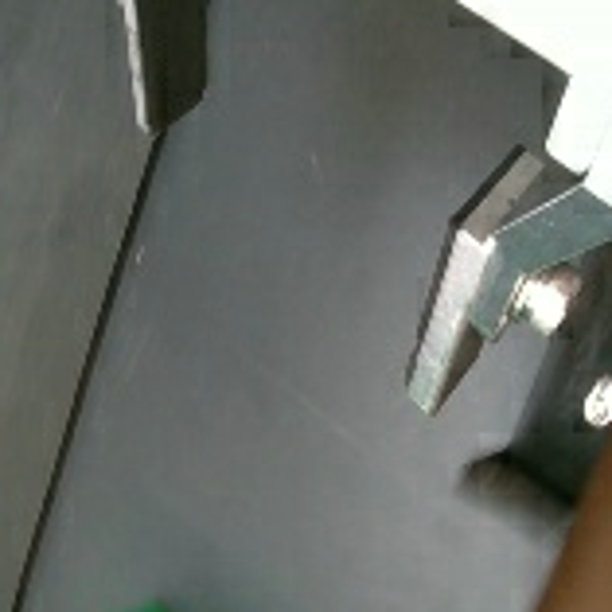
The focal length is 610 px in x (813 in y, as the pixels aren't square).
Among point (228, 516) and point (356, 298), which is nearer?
point (356, 298)

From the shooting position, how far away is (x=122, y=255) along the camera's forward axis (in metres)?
0.33

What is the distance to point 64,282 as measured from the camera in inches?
12.57

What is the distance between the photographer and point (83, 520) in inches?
13.13

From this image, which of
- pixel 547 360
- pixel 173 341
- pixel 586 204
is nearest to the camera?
pixel 586 204

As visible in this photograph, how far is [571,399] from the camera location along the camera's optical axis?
22.1 cm

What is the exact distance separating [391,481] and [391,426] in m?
0.02

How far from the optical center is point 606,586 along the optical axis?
14.1 cm

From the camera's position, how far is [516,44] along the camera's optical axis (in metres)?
0.25

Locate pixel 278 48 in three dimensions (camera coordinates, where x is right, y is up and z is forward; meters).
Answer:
(-0.014, 0.093, 0.298)

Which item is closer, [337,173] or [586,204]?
[586,204]

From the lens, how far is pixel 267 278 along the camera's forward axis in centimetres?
29.0

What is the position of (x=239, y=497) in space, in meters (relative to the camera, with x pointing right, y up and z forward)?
(-0.032, -0.069, 0.288)

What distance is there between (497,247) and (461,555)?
0.522 feet

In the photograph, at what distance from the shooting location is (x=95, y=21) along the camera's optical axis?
0.30 meters

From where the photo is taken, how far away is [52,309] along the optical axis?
32.0 cm

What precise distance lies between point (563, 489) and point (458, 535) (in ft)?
0.14

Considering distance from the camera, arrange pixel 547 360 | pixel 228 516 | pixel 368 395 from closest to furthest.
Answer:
1. pixel 547 360
2. pixel 368 395
3. pixel 228 516

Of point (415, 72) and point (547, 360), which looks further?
point (415, 72)

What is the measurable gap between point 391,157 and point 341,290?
1.87 inches

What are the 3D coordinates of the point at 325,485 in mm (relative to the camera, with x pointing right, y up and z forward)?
(8, -59, 268)

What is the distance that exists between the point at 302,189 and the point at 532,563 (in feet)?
0.50

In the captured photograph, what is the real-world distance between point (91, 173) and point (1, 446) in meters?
0.13
